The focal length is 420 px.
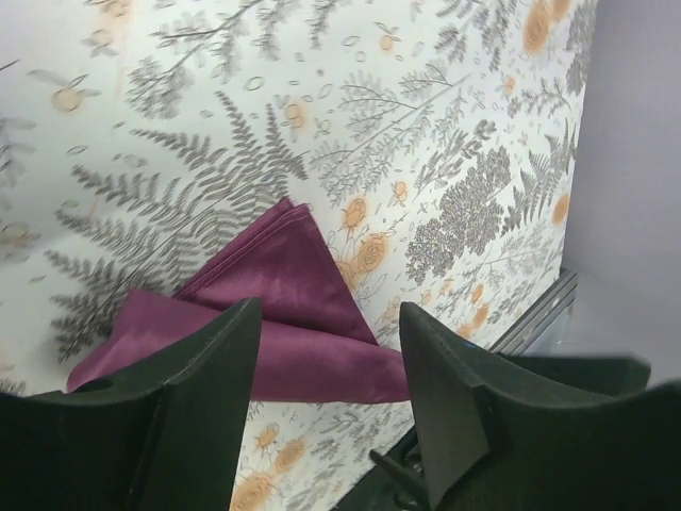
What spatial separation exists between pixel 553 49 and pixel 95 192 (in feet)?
1.30

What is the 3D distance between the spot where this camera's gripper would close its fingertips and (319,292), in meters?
0.13

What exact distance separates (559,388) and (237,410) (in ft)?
0.27

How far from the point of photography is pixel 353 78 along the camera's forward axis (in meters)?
0.24

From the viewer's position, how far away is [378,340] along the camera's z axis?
0.35m

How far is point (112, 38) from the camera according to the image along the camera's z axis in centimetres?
16.3

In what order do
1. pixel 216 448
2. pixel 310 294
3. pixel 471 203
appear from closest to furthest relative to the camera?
pixel 216 448, pixel 310 294, pixel 471 203

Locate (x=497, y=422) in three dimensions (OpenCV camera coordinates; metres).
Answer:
(0.025, 0.025, 0.062)

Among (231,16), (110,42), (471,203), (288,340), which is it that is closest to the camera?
(110,42)

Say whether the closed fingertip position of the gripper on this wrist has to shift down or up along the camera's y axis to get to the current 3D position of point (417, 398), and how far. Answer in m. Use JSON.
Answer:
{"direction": "down", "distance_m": 0.022}

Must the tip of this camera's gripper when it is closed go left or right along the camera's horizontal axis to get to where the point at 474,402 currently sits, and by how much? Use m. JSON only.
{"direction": "right", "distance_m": 0.026}

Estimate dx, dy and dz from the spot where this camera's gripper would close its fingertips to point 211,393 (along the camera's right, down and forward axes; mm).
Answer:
(-26, 12, -56)

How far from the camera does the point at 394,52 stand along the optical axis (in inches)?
10.12

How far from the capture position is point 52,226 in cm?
17.1

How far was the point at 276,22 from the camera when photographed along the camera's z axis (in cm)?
20.3

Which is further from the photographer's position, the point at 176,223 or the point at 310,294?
the point at 310,294

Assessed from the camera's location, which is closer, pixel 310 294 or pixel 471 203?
pixel 310 294

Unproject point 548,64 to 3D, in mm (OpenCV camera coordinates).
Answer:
(198, -178, 378)

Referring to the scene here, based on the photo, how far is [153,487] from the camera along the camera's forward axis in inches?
2.66

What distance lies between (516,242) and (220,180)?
0.36 m

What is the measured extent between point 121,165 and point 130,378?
0.434ft

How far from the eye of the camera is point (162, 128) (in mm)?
186

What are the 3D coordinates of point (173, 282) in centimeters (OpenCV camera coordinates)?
(-8.2, 1.2, 21.6)

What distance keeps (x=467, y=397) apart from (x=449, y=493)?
2.7cm

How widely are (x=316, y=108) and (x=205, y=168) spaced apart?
7.3 cm

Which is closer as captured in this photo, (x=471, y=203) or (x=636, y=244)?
(x=471, y=203)

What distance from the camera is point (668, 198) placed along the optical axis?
0.47 meters
